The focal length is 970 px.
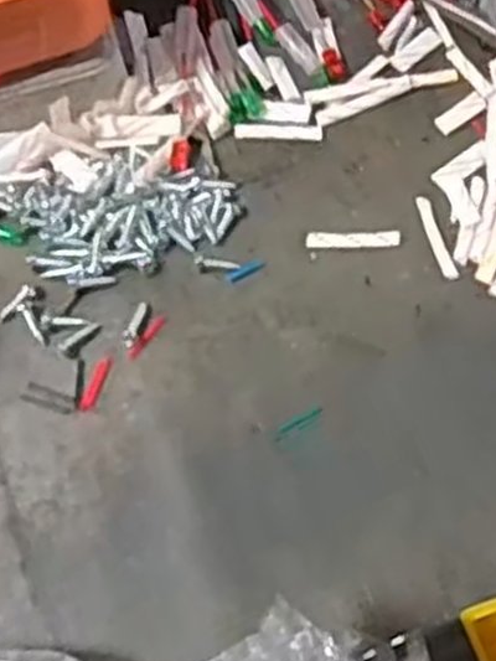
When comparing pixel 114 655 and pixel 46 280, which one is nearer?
pixel 114 655

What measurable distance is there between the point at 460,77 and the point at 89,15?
0.395 feet

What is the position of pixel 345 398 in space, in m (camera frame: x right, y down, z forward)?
(0.028, 0.019, 0.279)

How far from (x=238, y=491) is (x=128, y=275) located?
7.3cm

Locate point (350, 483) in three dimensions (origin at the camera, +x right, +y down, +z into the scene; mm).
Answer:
(29, 42, 271)

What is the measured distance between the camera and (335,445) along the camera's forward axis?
275 millimetres

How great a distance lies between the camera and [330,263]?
11.53 inches

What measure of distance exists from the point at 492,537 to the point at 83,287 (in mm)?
138

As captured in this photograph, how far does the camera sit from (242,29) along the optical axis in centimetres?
32.0

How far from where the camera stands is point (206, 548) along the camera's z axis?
10.60 inches

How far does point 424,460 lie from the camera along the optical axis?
27.2 cm

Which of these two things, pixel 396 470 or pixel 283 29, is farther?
pixel 283 29

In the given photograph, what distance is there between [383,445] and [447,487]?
21 mm

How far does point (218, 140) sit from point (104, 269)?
5.5cm

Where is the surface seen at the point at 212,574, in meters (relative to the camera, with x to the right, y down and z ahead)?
(-0.009, 0.064, 0.266)

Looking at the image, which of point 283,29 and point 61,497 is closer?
point 61,497

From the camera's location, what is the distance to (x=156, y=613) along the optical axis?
0.865 ft

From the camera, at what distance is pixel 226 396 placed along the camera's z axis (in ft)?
0.923

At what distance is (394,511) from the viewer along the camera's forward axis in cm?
26.8

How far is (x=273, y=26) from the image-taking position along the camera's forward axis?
1.050 ft

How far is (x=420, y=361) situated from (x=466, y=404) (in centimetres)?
1.8
